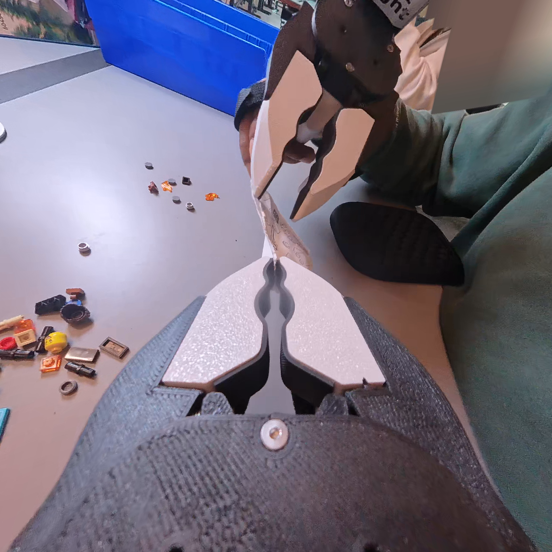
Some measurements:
Is the distance from the camera to the point at [233, 46] smaller than the distance from the camera to the point at [351, 88]? (yes/no) -> no
Is the distance from the camera to the point at [444, 146] smaller than the distance from the camera to the point at [300, 493]? (yes/no) -> no
Estimate the camera's range to the point at [250, 113]. Measure in metres. Digits only. -> 0.165
From the point at [250, 113], how far is the point at [103, 357] in metres? Digits only. -> 0.195
In this picture, how far from the camera is the point at [18, 252] in metres? Digits only. -> 0.175
the depth at the point at [103, 357] in metres? Digits only. -> 0.153
